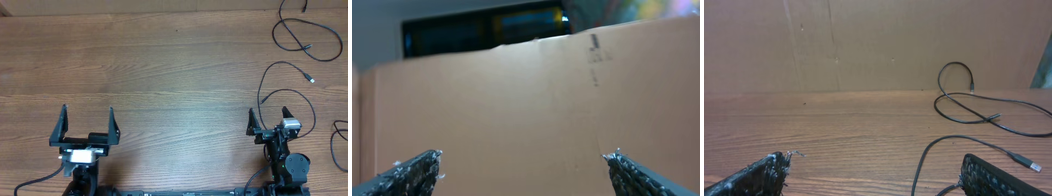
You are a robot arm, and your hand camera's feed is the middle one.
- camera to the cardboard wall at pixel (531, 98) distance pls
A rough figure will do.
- ~686mm
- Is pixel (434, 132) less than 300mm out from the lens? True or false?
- false
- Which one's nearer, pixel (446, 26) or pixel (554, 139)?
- pixel (554, 139)
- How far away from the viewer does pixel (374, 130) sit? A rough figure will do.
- ~658mm
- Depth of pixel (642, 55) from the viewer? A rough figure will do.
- ~743mm
